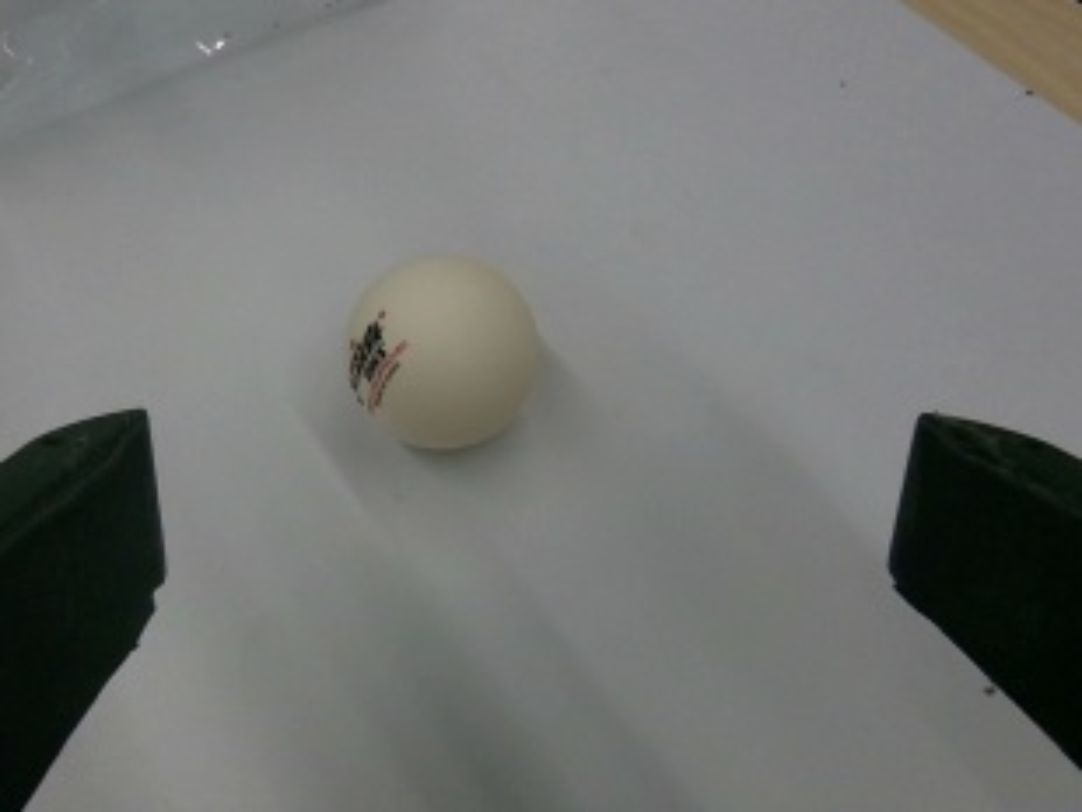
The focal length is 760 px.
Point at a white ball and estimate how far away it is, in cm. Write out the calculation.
Location: (442, 334)
Edges: (378, 285), (511, 418)
Apparent span = √((511 - 378)² + (418 - 285)²) = 188 px
True span ≈ 3.7 cm
Depth = focal length · true span / apparent span = 760 · 3.7 / 188 = 15.0 cm
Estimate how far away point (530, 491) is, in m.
0.164
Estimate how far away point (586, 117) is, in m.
0.220
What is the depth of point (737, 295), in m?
0.191
